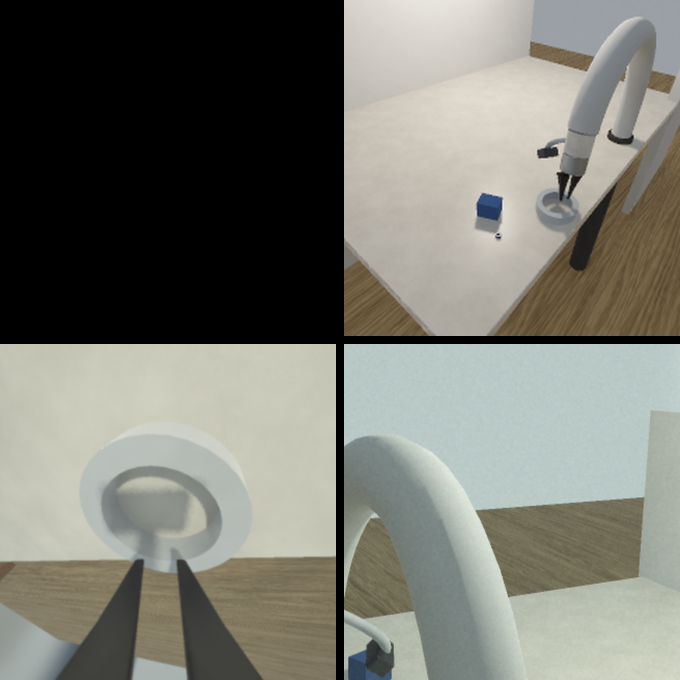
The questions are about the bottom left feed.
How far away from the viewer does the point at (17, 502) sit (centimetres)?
Roughly 16.0 cm from the viewpoint.

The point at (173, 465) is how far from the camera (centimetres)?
The point at (173, 465) sits about 8.5 cm away.

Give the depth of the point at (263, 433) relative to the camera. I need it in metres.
It's roughly 0.092 m from the lens.

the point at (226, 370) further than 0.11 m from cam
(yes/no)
No

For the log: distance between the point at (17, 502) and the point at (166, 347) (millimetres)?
approx 179 mm

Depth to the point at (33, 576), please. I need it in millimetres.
It's roughly 2223 mm from the lens.

